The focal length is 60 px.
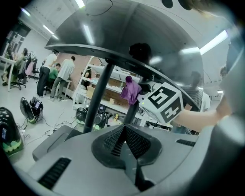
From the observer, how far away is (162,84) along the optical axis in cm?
13.4

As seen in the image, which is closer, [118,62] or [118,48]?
[118,48]

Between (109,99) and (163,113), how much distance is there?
6.682ft

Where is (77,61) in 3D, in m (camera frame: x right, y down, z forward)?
(-2.334, -1.824, 2.270)

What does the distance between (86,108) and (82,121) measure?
0.31m

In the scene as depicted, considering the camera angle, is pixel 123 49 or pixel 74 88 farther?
pixel 74 88

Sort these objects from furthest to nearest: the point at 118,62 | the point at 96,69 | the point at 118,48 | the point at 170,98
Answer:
the point at 96,69 → the point at 118,62 → the point at 118,48 → the point at 170,98

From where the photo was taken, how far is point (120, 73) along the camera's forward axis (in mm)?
1370

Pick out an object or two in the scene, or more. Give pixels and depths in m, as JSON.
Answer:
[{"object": "cloth", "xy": [131, 91], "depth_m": 0.216}]

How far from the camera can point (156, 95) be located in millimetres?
127

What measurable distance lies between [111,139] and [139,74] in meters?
0.26

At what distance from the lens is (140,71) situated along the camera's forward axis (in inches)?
8.78

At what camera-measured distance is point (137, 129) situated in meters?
0.08

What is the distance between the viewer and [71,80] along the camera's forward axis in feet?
7.27

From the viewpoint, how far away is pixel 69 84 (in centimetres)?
209.1

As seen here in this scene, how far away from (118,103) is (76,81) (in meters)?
2.23

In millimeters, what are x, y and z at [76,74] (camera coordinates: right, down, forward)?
(-2224, -1059, 2226)

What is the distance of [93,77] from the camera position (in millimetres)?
2093
